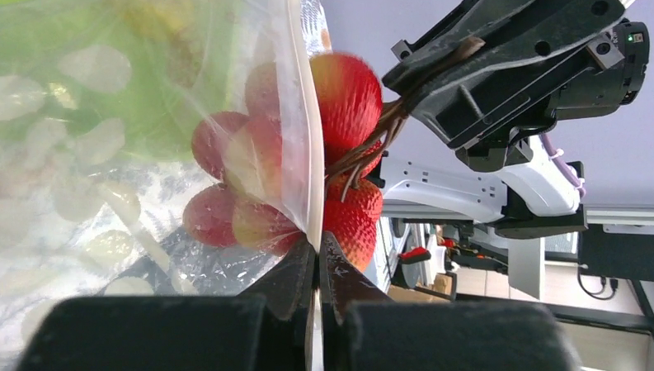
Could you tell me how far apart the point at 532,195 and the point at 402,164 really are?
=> ~6.6 inches
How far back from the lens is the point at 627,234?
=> ~31.6 inches
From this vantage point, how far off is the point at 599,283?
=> ~35.7 inches
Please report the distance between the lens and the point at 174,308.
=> ~1.3 inches
